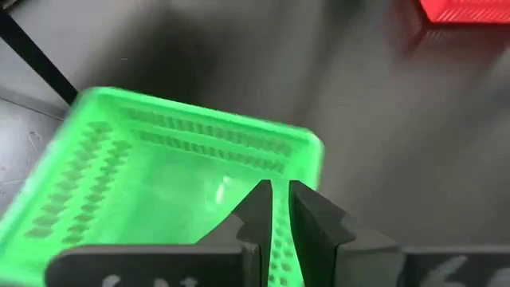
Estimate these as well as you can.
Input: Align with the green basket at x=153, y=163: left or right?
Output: left
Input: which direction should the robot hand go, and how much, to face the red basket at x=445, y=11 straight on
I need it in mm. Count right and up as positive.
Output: +205, +100
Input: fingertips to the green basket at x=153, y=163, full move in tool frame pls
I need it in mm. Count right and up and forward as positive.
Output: -97, -32, +99
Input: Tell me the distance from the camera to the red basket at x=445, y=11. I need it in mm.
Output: 293
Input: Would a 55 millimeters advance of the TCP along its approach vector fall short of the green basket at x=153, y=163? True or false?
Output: true
